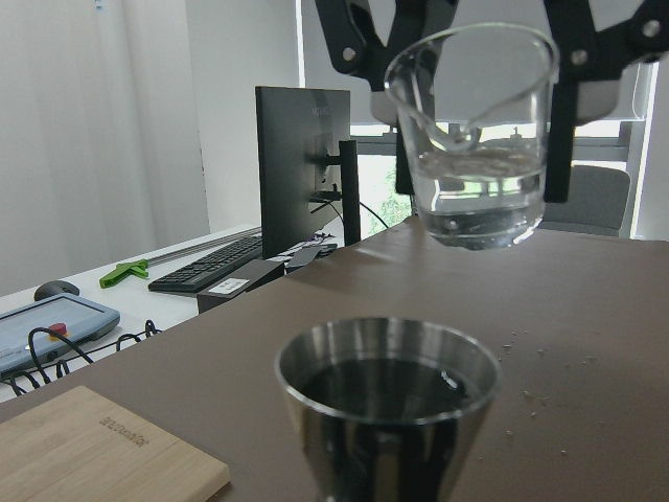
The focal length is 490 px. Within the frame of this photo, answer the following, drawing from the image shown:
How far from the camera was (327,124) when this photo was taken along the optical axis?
3.737ft

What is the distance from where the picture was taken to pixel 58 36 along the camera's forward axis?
2357mm

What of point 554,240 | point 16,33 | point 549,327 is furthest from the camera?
point 16,33

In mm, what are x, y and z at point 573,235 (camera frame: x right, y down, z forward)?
(561, -42, 1145)

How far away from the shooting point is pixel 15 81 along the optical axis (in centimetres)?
223.3

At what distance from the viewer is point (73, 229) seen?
2.55 meters

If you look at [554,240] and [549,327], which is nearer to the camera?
[549,327]

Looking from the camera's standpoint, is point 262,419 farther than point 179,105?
No

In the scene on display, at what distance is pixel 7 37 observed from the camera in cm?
218.2

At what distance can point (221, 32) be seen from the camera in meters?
2.33

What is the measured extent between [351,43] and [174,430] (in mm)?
434

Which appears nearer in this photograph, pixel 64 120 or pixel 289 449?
pixel 289 449

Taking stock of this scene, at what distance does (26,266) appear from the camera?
2372mm

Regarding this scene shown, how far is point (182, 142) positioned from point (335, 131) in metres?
1.40

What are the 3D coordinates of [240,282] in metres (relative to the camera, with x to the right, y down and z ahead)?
(-0.194, 0.060, 1.003)

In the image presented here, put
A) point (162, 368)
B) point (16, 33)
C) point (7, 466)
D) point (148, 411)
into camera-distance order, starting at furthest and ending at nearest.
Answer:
point (16, 33)
point (162, 368)
point (148, 411)
point (7, 466)

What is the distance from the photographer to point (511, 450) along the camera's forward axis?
447 millimetres

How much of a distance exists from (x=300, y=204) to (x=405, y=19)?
2.827ft

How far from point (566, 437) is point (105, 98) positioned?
8.437 feet

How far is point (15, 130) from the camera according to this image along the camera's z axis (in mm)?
2257

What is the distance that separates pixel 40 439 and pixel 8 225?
2235mm

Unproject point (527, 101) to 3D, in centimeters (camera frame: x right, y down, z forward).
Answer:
(5.9, -4.7, 15.0)

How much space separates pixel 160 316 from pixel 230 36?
6.007ft
